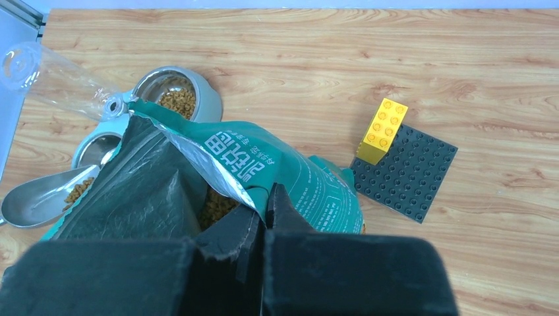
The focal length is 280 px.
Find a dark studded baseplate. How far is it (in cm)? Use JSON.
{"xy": [401, 182], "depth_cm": 42.7}
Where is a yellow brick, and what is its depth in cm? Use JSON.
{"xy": [385, 124], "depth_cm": 35.1}
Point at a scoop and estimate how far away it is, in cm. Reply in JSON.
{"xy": [33, 203], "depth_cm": 44.1}
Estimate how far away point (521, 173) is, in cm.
40.8
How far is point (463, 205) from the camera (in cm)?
41.5
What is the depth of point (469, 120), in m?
0.43
